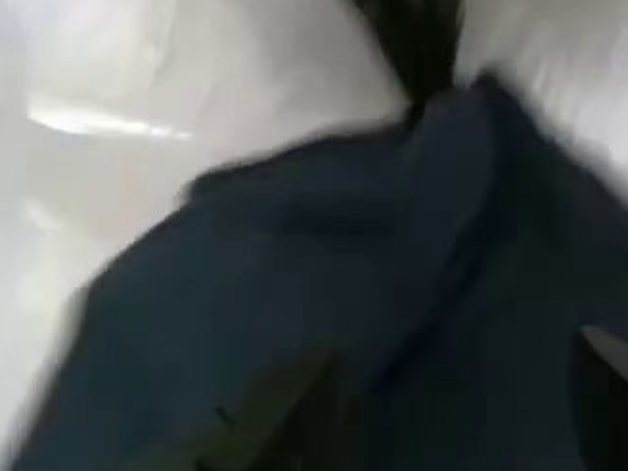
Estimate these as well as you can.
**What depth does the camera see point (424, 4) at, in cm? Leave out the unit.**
18.9

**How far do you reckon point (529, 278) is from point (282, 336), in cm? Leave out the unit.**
8.7

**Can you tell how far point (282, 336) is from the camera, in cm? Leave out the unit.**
21.4

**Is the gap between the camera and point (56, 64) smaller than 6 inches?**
nope

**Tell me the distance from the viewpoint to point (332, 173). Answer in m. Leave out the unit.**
0.223

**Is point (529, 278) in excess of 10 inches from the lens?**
nope

